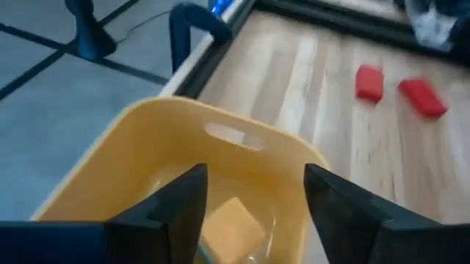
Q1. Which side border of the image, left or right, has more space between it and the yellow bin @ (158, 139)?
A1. right

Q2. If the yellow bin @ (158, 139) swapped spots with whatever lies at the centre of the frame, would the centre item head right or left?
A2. left

